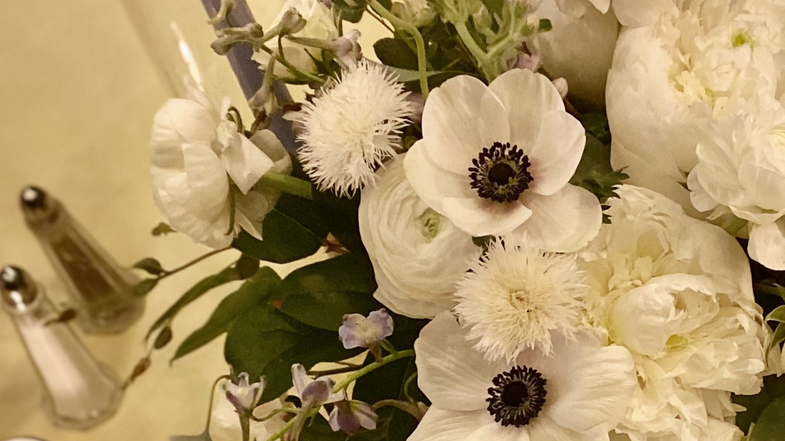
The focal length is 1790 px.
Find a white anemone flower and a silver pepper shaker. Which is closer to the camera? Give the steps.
White anemone flower: at (519, 414), depth ≈ 67.1 cm
Silver pepper shaker: at (83, 266), depth ≈ 100.7 cm
Compare the depths: 67.1 < 100.7
Closer: white anemone flower
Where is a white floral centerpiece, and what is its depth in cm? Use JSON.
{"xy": [579, 245], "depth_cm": 66.0}
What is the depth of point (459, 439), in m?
0.676
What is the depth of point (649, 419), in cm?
66.4
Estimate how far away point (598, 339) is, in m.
0.666
